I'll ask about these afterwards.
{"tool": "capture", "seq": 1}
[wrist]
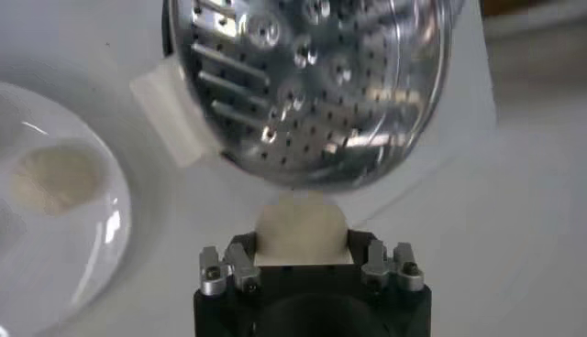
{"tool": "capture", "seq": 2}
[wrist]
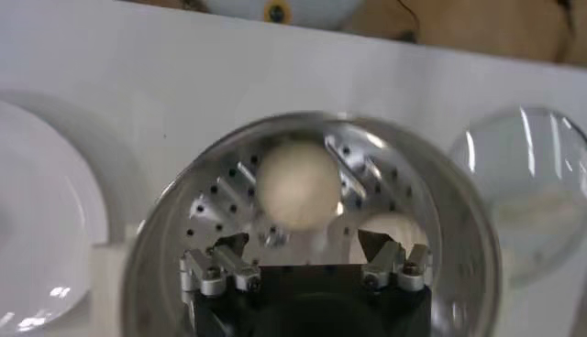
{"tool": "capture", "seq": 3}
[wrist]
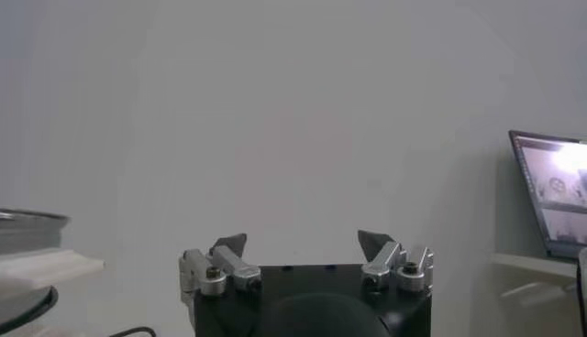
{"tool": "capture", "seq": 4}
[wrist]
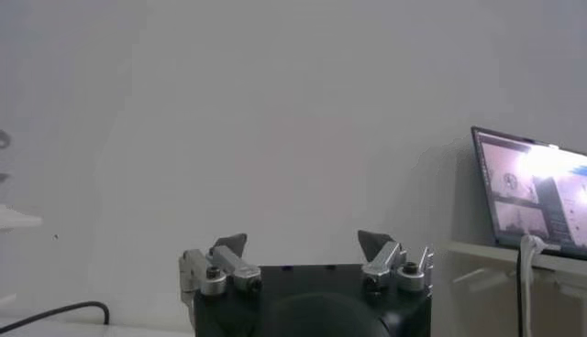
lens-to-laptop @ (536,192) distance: 0.64 m.
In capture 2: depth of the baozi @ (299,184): 0.23 m.
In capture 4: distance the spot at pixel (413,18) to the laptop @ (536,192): 0.48 m.
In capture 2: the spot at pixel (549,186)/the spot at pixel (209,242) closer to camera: The spot at pixel (209,242).
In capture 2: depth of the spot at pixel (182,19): 0.38 m.
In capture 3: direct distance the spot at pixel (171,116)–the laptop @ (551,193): 0.76 m.
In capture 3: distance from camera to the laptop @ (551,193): 0.59 m.
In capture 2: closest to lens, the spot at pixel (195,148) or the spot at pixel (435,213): The spot at pixel (435,213).
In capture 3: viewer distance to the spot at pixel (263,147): 0.61 m.
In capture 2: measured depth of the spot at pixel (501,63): 0.43 m.
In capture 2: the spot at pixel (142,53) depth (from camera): 0.38 m.
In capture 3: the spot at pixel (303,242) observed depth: 0.60 m.
